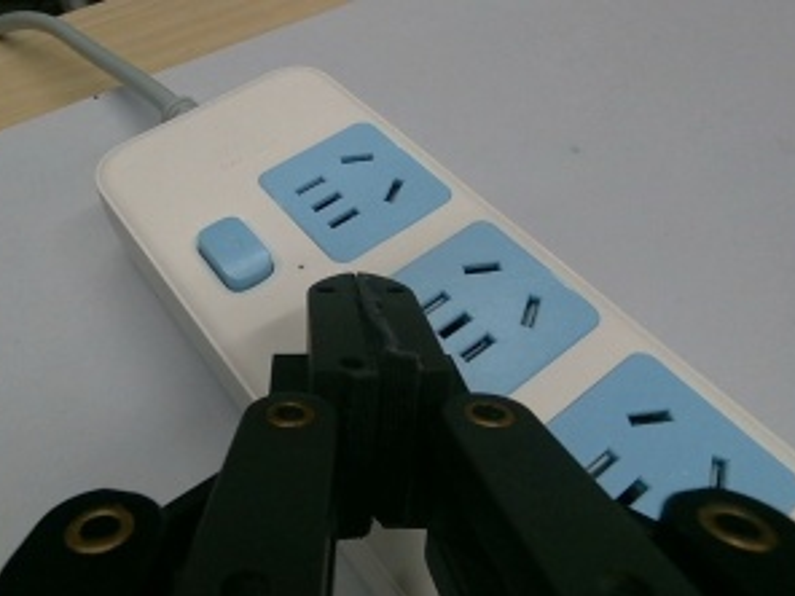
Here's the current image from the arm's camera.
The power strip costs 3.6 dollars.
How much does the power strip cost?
3.6 dollars
Find the depth of the blue rocker switch at (235, 251). Give it in millimetres.
126
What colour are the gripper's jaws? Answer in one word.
Black
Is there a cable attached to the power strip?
Yes, there is.
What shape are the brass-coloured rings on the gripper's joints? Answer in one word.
Round
Can I get the width of the blue rocker switch at (235, 251), in millimetres?
11
